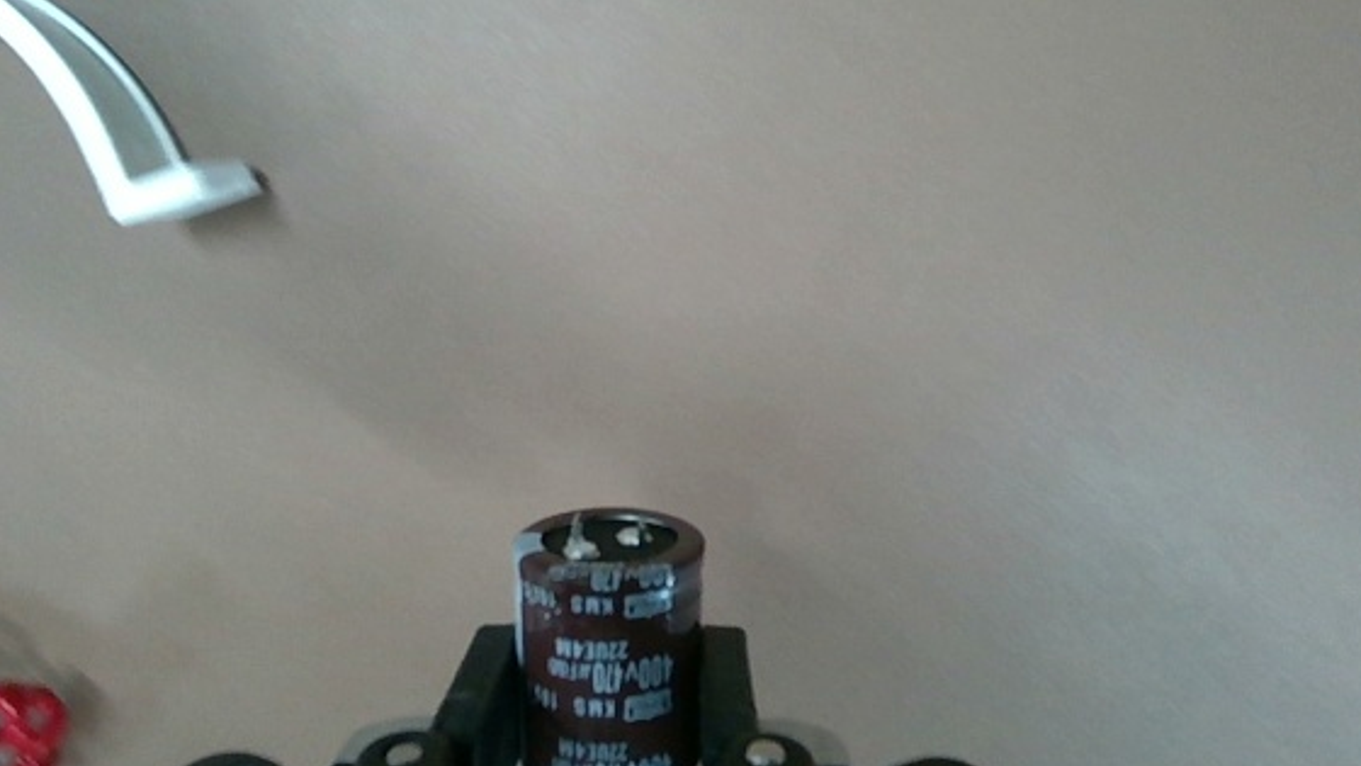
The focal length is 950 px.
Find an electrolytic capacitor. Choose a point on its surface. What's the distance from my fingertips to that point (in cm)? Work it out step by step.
Where the fingertips would meet: at (607, 714), depth ≈ 16.4 cm
Electrolytic capacitor: at (608, 669), depth ≈ 14.0 cm
Forward = object depth - fingertip depth = 14.0 - 16.4 = -2.4 cm
Right of the fingertips ≈ 0.2 cm
Down from the fingertips ≈ -1.6 cm
Straight-line distance = √(forward² + right² + down²) = √((-2.4)² + 0.2² + (-1.6)²) = 2.9 cm
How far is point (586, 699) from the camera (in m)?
0.14
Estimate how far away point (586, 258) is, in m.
0.24
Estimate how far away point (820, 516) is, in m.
0.25
